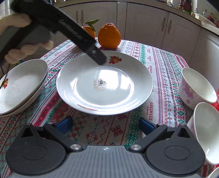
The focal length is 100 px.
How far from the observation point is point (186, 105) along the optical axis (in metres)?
0.169

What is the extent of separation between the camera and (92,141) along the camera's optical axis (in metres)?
0.131

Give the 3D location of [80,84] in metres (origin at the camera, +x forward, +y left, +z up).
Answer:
(0.201, 0.051, 0.019)

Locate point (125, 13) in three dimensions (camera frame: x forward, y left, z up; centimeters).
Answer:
(68.0, -17.4, 71.3)

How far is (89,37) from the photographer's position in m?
0.110

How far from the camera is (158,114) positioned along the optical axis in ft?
0.528

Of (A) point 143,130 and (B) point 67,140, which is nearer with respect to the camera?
(B) point 67,140

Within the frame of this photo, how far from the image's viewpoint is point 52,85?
20.6cm

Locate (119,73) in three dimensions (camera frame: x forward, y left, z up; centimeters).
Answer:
(23.0, -3.0, 4.7)

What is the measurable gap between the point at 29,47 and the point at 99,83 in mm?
152

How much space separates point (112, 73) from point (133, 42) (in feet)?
0.892

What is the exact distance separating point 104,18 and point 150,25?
0.424 metres

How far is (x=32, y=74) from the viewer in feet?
0.702

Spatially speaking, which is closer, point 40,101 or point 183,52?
point 40,101

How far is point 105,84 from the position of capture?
20.8 centimetres

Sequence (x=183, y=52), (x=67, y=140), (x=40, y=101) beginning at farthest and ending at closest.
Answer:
(x=183, y=52)
(x=40, y=101)
(x=67, y=140)

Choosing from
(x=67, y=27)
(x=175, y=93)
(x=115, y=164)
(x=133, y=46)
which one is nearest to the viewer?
(x=115, y=164)

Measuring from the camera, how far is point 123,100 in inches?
7.01

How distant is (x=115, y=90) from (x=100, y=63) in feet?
0.200

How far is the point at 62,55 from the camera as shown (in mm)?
305

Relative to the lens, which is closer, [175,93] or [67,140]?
[67,140]

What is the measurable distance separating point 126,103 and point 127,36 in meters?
0.903

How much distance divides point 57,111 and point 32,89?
4.02 inches
